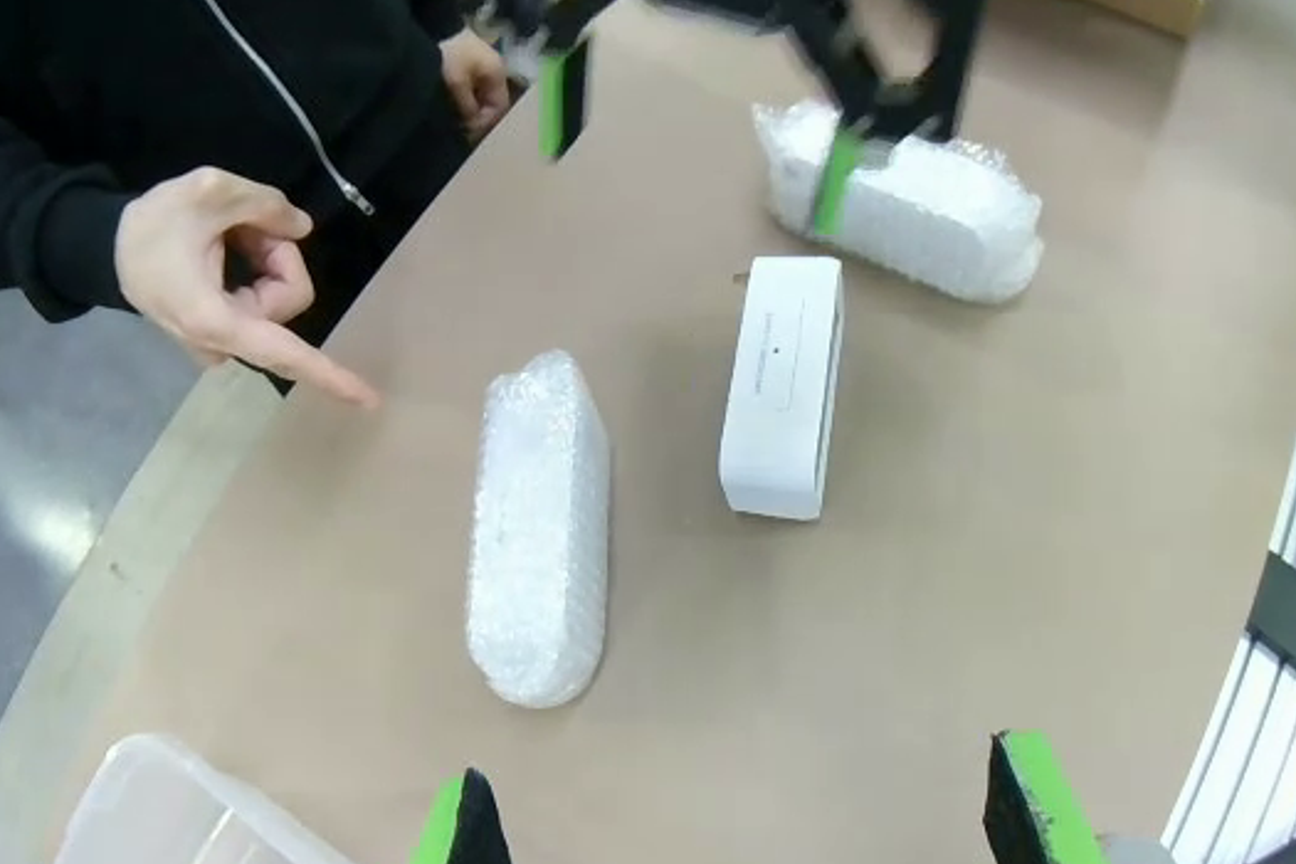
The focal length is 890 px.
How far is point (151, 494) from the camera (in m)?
1.655
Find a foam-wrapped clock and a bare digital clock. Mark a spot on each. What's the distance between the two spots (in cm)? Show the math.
Foam-wrapped clock: pixel (541, 534), depth ≈ 41.8 cm
Bare digital clock: pixel (783, 386), depth ≈ 43.7 cm
Difference across the image ≈ 13.7 cm
Depth difference = 43.7 - 41.8 = 1.9 cm
Straight-line distance = √(difference across the image² + depth difference²) = √(13.7² + 1.9²) = 13.8 cm
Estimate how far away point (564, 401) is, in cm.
44.0
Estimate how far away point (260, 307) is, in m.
0.389
